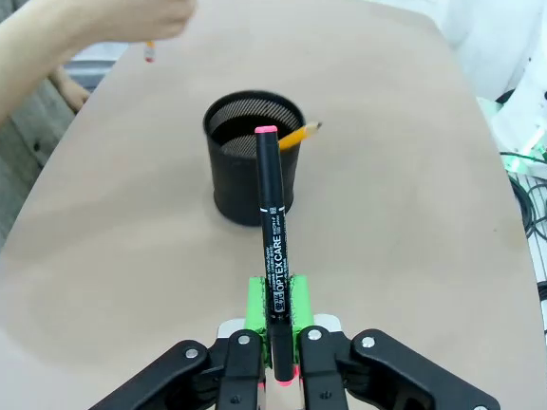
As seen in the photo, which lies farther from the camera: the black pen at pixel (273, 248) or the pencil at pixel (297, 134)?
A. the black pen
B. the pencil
B.
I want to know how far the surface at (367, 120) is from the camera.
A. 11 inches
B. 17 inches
B.
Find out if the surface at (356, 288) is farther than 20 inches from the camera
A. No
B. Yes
A.
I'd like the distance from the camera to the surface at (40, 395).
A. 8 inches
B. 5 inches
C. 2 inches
A.
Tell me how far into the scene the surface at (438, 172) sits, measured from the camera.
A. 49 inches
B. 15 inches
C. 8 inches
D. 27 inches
B.
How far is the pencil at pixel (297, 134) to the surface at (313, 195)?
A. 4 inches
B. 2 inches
A.
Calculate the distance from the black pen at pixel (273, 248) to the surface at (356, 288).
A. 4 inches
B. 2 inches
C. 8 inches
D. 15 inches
C.
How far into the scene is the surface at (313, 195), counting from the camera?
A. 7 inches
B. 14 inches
B.
